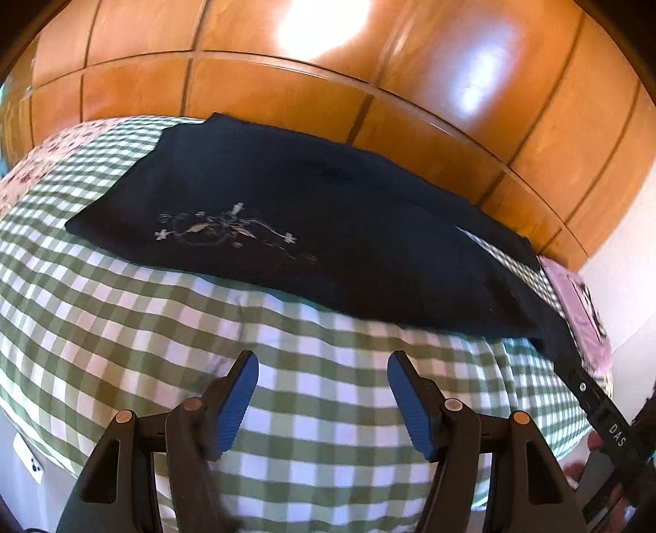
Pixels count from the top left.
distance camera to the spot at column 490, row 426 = 62 mm
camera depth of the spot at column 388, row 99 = 397 mm
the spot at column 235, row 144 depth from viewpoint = 277 mm
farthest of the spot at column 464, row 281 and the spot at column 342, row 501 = The spot at column 464, row 281
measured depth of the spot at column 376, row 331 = 181 mm
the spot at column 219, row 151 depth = 264 mm
